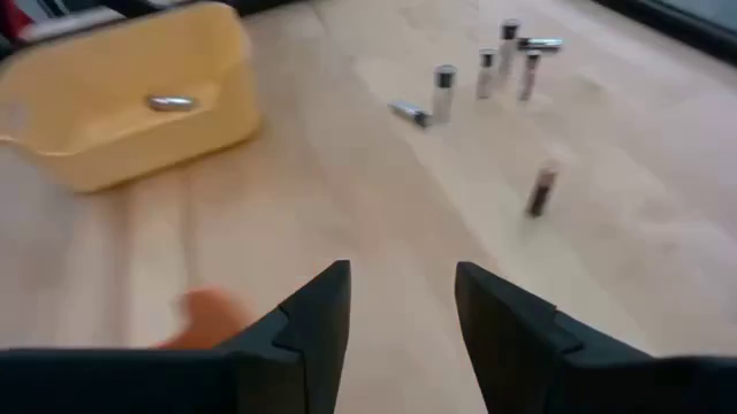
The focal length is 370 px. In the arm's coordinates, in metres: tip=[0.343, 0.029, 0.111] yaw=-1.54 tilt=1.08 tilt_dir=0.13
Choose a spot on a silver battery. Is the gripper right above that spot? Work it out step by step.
Silver battery: at (446, 70)
Where the gripper would land: (430, 384)
Error right in the picture ~ 0.039 m
Error up in the picture ~ 0.219 m
Picture right, in the arm's axes = (cos(yaw), sin(yaw)) = (cos(-1.54), sin(-1.54)) = (0.031, -1.000)
Picture up, in the arm's axes = (-sin(yaw), cos(yaw)) = (1.000, 0.031)
Move = error right * picture right + error up * picture up = 0.039 * (0.031, -1.000) + 0.219 * (1.000, 0.031) = (0.220, -0.032) m
Target = tip + move = (0.343, 0.029) + (0.220, -0.032) = (0.563, -0.003) m
Length of the move = sqrt(0.220**2 + (-0.032)**2) = 0.222 m
Lined up (within 0.02 m)? 0.222 >= 0.02, so no
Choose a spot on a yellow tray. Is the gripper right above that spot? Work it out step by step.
Yellow tray: at (81, 120)
Where the gripper would land: (430, 384)
Error right in the picture ~ -0.324 m
Error up in the picture ~ 0.256 m
Picture right, in the arm's axes = (cos(yaw), sin(yaw)) = (cos(-1.54), sin(-1.54)) = (0.031, -1.000)
Picture up, in the arm's axes = (-sin(yaw), cos(yaw)) = (1.000, 0.031)
Move = error right * picture right + error up * picture up = -0.324 * (0.031, -1.000) + 0.256 * (1.000, 0.031) = (0.246, 0.332) m
Target = tip + move = (0.343, 0.029) + (0.246, 0.332) = (0.589, 0.361) m
Length of the move = sqrt(0.246**2 + 0.332**2) = 0.413 m
Lined up (within 0.02 m)? 0.413 >= 0.02, so no
